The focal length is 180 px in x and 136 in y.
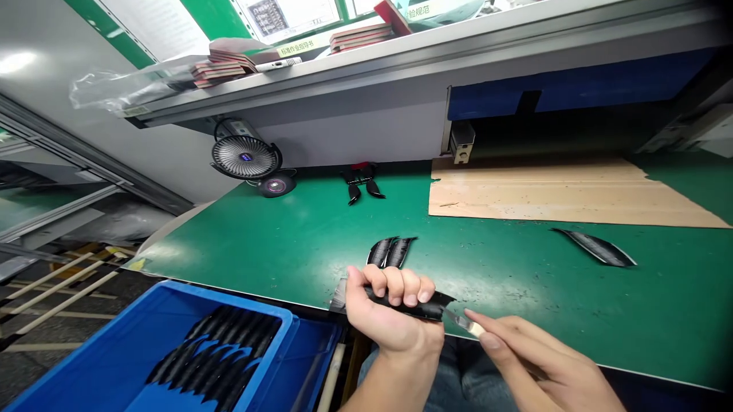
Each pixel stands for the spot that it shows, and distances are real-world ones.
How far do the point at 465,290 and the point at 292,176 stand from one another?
0.784m

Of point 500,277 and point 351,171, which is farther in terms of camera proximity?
point 351,171

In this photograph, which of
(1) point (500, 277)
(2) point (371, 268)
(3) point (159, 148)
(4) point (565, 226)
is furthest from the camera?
(3) point (159, 148)

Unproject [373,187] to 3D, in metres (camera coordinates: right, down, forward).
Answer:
(-0.002, -0.076, 0.568)

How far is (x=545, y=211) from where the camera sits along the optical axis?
407 mm

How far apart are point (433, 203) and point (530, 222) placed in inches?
8.22

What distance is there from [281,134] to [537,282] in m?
0.927

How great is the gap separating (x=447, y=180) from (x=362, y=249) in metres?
0.374

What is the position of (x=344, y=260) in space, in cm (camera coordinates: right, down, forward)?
(-6.3, 15.6, 39.1)

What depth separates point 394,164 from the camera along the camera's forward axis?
678 mm

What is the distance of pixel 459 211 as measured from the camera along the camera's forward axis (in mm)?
445

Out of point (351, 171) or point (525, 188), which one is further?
point (351, 171)

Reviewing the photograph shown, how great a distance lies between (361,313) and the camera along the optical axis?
0.161 m

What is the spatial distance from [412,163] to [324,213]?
1.276ft

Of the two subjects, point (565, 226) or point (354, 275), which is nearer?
point (354, 275)

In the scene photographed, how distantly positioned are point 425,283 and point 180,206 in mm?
2250

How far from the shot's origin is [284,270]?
1.330 feet

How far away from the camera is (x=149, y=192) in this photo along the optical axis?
1561mm

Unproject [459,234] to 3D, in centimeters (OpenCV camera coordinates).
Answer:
(18.8, 8.4, 40.1)

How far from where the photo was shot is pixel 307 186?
0.702 meters

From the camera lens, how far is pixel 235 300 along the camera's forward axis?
0.383 m

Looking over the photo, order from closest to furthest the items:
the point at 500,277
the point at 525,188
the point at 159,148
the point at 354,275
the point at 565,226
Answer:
the point at 354,275, the point at 500,277, the point at 565,226, the point at 525,188, the point at 159,148

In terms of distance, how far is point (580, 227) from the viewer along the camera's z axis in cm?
37.0
